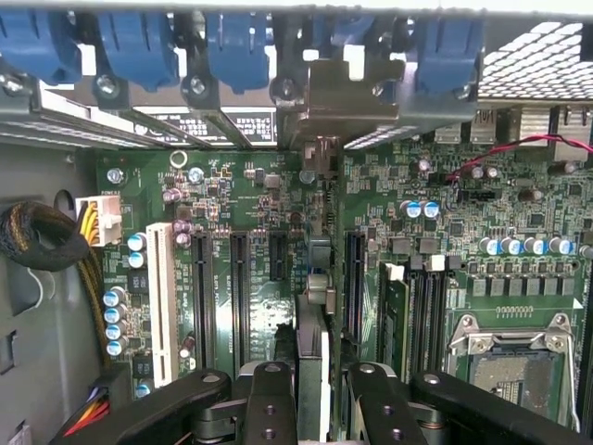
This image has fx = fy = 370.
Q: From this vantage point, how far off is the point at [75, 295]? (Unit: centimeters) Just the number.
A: 18.2
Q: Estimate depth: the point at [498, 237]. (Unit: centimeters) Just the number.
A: 20.2
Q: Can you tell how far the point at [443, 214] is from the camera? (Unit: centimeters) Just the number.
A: 19.9
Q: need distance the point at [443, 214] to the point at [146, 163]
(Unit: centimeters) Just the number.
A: 16.0
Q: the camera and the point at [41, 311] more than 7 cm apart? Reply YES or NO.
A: YES.
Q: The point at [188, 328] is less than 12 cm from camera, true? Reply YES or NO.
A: NO.
